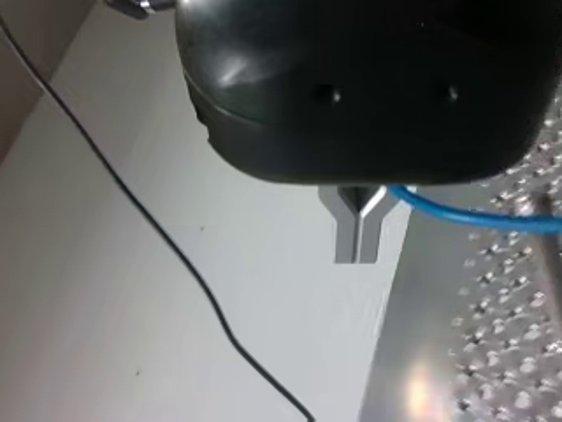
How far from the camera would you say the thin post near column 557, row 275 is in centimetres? Approximately 22cm.
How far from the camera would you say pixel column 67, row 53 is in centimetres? Approximately 216cm.
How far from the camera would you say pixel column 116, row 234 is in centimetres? Approximately 132cm.
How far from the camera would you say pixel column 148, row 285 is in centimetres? Approximately 118cm.
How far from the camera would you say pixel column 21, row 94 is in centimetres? Approximately 216cm.
